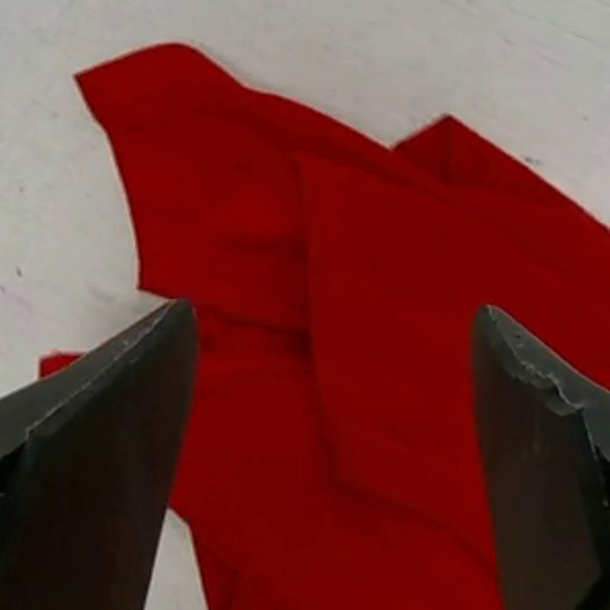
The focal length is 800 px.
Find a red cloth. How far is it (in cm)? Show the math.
Position in the image: (338, 258)
Endpoints: (201, 571), (555, 193)
Apparent size = sqrt((555 - 201)^2 + (571 - 193)^2) = 518 px
Physical size: about 20.3 cm
Distance from the camera = focal length * physical size / apparent size = 800 * 20.3 / 518 = 31.4 cm
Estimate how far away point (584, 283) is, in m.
0.31
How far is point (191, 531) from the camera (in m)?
0.29
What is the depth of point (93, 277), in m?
0.33
